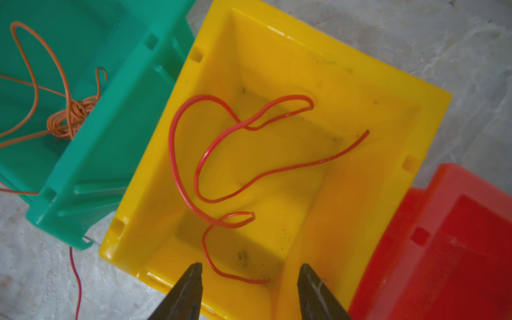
the yellow plastic bin at column 332, row 64 from gripper fingertips:
4.2 inches
